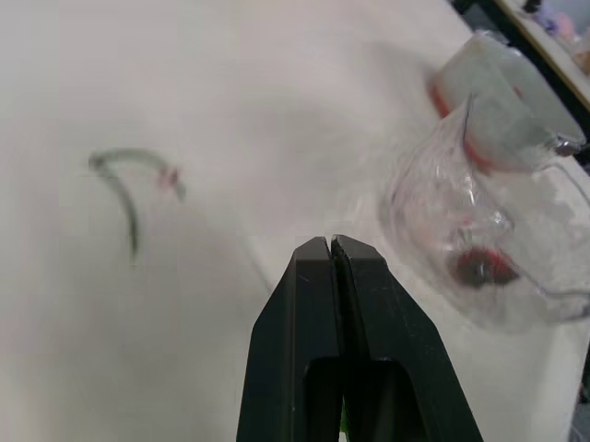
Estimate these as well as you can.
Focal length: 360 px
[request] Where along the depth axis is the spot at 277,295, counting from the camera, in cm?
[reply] about 7.2 cm
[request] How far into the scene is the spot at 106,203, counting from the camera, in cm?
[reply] about 16.1 cm
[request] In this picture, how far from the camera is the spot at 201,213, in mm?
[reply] about 186 mm
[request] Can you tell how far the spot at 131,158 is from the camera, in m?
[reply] about 0.179 m
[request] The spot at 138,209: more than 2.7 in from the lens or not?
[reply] yes
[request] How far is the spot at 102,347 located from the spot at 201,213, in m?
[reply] about 0.077 m
